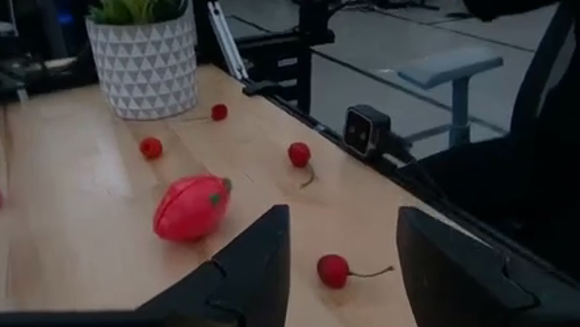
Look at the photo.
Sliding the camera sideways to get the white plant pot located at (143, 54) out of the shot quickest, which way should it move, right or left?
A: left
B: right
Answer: B
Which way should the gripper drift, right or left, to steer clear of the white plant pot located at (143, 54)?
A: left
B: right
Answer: B
